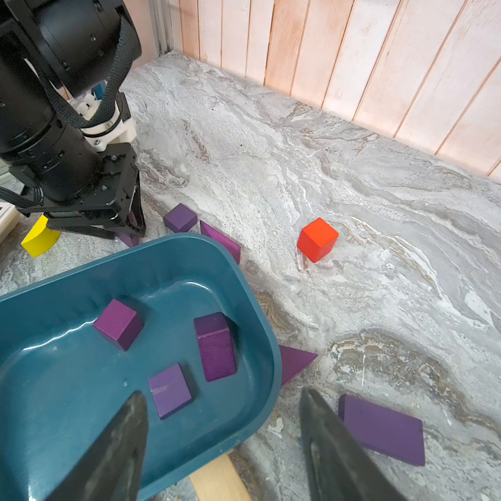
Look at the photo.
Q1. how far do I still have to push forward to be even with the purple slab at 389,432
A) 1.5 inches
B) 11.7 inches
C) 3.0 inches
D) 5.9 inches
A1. C

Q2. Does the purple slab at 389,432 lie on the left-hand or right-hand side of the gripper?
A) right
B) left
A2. A

